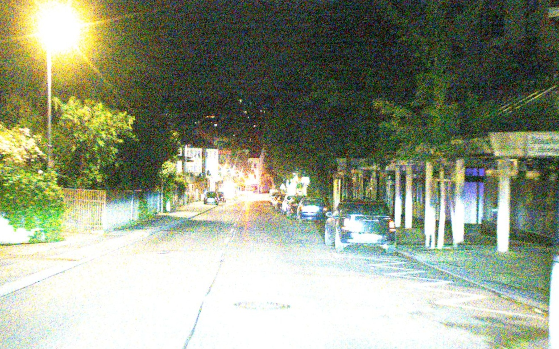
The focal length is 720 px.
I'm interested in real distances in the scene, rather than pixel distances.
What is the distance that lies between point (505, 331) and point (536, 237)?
14.1m

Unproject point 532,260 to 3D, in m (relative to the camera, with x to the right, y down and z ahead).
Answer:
(6.08, 1.98, 17.37)

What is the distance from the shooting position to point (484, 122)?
19.5m

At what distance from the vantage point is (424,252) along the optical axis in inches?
757

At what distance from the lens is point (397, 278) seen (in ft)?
45.5

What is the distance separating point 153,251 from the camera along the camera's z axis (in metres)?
20.0

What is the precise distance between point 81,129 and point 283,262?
15808 millimetres

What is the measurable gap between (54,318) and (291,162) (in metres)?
52.6

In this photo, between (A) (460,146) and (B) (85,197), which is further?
(B) (85,197)

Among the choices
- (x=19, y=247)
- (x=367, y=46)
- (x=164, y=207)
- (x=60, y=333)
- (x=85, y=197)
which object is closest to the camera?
(x=60, y=333)

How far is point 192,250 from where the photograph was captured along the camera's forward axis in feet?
64.5

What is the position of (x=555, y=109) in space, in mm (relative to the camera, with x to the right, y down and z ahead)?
(6861, -1525, 18062)

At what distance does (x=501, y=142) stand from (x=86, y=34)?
1800 centimetres

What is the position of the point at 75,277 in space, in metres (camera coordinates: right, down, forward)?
(-3.86, 1.85, 13.52)

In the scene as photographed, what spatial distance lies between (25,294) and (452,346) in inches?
273

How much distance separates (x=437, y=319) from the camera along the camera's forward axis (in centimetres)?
898

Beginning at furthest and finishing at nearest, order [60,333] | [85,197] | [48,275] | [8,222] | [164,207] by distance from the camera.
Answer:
[164,207] → [85,197] → [8,222] → [48,275] → [60,333]

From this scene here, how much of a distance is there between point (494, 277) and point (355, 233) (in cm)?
604

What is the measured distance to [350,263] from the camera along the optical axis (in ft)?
55.5

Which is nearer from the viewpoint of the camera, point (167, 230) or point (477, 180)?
point (477, 180)

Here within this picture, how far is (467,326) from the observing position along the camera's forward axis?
8529 millimetres

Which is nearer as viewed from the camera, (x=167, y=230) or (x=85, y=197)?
(x=85, y=197)

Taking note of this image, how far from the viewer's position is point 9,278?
1211 centimetres
